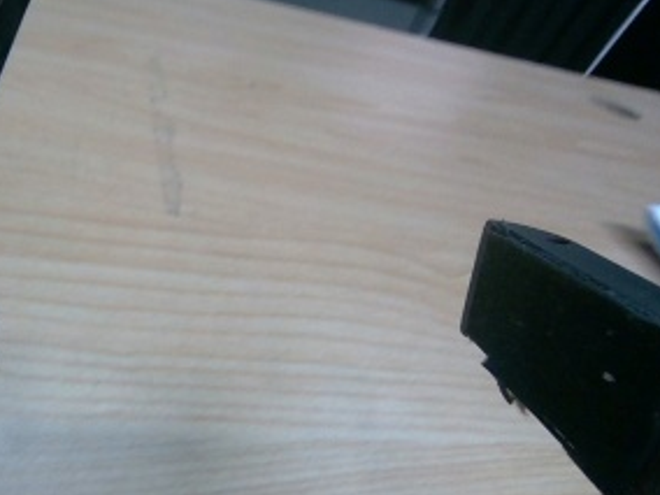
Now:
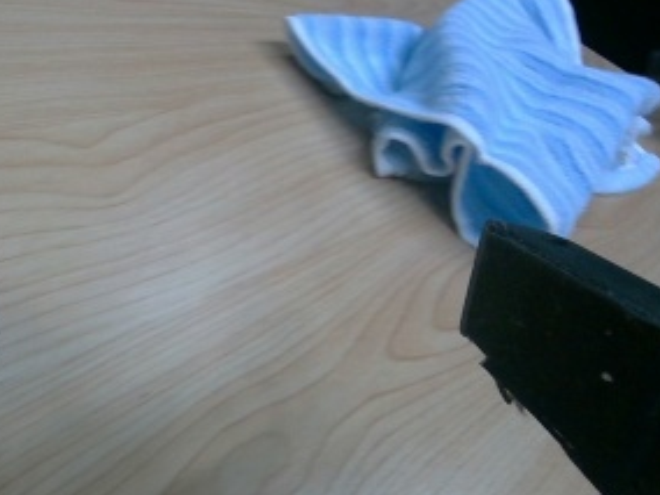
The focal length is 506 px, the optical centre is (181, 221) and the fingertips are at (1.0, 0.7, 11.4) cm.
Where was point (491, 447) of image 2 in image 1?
out of view
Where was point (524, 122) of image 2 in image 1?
out of view
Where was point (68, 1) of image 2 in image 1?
[422, 154]
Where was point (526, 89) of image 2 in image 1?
out of view
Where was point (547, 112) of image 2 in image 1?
out of view
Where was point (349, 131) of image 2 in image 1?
out of view
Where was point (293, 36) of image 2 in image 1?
[656, 224]
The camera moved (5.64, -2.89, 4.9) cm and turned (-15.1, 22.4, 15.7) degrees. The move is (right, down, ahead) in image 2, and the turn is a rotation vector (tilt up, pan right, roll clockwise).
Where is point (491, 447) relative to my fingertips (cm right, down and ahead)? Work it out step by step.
In image 1: out of view, so can't triangulate
Estimated depth: about 15.5 cm
Right of the camera = (x - centre x) * depth / focal length = (491 - 181) * 15.5 / 506 = 9.5 cm
Down from the camera = (y - centre y) * depth / focal length = (447 - 221) * 15.5 / 506 = 6.9 cm
From the fingertips = (right, down, depth) - fingertips = (9.5, 6.9, 15.5) - (1.0, 0.7, 11.4) = (8.5, 6.2, 4.1) cm
Between the fingers? no
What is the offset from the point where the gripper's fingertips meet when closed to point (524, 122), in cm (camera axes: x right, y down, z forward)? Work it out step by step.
In image 1: out of view, so can't triangulate
Estimated depth: about 24.7 cm
Right of the camera: about 16.9 cm
Down from the camera: about -4.9 cm
From the fingertips = (right, down, depth) - fingertips = (16.9, -4.9, 24.7) - (1.0, 0.7, 11.4) = (15.9, -5.6, 13.3) cm
Between the fingers? no
